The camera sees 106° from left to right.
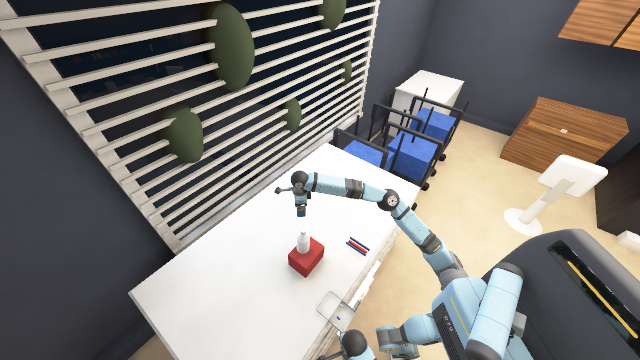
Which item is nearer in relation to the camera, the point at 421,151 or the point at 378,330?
the point at 378,330

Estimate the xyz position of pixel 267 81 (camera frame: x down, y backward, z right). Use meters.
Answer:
(-0.694, -1.700, -0.370)

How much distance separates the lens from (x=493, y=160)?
3.62 metres

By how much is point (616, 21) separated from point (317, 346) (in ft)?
13.70

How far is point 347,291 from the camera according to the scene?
1373 millimetres

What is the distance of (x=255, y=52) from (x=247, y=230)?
3.789 ft

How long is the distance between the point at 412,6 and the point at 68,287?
14.274 ft

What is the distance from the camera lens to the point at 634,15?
2.50 meters

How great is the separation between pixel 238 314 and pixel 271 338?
21.7cm

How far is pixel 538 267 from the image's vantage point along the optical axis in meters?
0.81

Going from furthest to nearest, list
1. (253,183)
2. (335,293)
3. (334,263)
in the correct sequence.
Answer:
(253,183)
(334,263)
(335,293)

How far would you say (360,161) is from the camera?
7.187 feet

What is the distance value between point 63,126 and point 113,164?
9.03 inches

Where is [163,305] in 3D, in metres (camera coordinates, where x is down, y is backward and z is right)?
(0.673, -1.293, -0.839)

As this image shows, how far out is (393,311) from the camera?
2.10 metres

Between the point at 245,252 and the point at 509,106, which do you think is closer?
the point at 245,252

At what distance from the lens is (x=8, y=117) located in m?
0.91

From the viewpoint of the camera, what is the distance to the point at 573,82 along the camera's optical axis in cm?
339.2

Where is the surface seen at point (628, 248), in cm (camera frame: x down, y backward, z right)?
(74.1, -261.0, 333.8)

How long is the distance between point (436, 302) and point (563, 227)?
285.6 cm

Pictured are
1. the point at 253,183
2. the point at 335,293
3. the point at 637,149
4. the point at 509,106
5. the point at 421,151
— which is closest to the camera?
the point at 335,293

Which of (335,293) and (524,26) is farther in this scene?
(524,26)

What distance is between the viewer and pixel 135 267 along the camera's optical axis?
1640mm
